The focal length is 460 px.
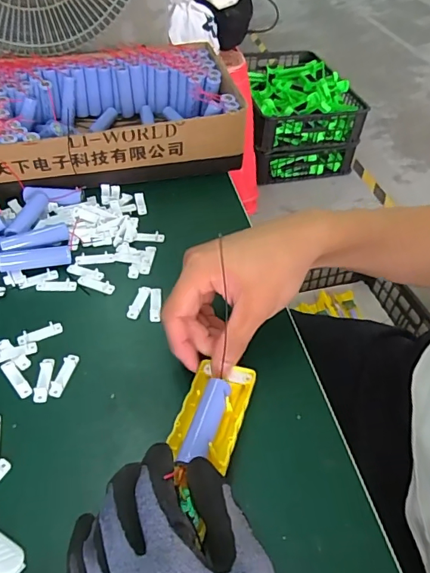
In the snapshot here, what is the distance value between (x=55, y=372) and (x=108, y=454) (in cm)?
7.9

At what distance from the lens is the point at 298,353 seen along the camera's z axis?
37.0 centimetres

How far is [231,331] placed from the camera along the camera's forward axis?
33.4cm

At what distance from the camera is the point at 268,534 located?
11.48 inches

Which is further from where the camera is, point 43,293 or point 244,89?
point 244,89

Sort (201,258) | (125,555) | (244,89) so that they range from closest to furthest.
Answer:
(125,555) < (201,258) < (244,89)

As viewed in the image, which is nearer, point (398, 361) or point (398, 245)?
point (398, 245)

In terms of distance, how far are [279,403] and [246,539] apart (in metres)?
0.120

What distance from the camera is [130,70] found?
1.922 ft

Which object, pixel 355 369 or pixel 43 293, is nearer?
pixel 43 293

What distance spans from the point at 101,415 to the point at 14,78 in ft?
1.480

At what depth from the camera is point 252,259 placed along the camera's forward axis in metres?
0.331

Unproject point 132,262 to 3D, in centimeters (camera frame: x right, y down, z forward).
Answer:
(-8.2, -2.4, 44.4)

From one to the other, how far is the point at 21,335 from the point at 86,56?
0.424m

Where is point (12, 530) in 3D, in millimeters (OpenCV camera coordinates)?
(-126, 151, 282)

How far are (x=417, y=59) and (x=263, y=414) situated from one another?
2.703 metres

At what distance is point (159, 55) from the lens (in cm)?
60.4

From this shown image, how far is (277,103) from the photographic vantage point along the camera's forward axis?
172.7 centimetres

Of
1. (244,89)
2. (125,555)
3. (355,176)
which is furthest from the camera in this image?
(355,176)

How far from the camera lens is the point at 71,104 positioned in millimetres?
586

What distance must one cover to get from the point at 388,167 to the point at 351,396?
1.499 metres

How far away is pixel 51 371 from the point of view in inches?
13.92

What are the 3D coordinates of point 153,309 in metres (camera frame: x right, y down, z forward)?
(-0.055, 0.020, 0.403)
